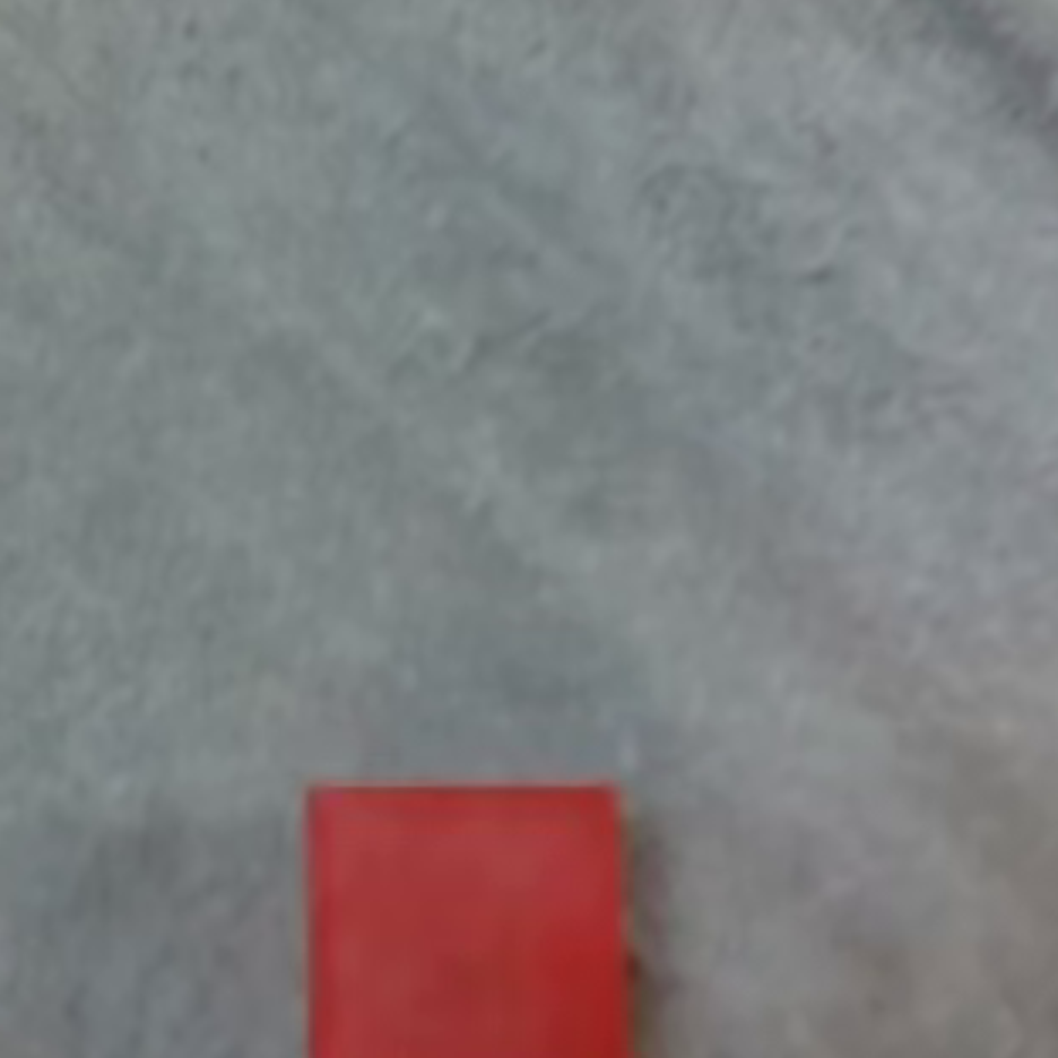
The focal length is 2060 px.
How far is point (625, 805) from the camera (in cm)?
27.9
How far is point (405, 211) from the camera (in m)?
0.296
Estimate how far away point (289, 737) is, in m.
0.290
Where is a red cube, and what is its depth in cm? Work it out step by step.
Position in the image: (469, 941)
Endpoints: (306, 944), (629, 944)
Apparent size = 629 - 306 = 323 px
True size ~ 3.9 cm
Depth = focal length * true size / apparent size = 2060 * 3.9 / 323 = 24.9 cm
